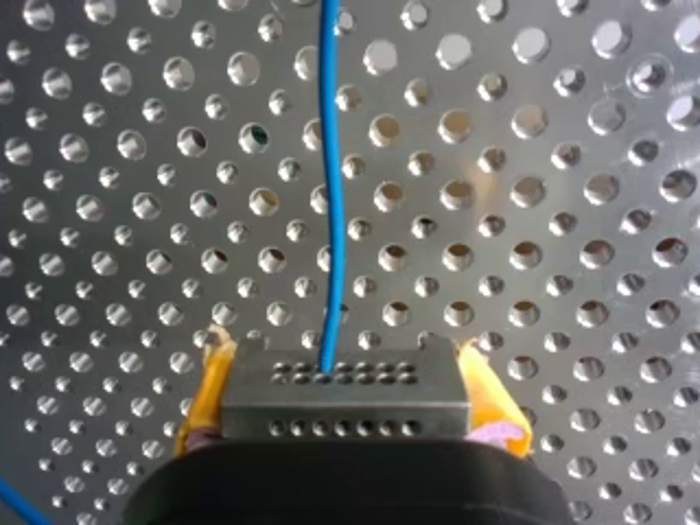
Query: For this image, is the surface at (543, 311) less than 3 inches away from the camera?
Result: Nope.
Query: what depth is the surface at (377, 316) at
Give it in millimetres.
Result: 219
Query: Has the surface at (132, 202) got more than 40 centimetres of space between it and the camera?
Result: Nope.
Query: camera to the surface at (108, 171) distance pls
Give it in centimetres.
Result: 21.2
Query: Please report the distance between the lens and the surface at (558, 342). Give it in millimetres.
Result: 216
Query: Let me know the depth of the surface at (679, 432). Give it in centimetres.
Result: 22.0
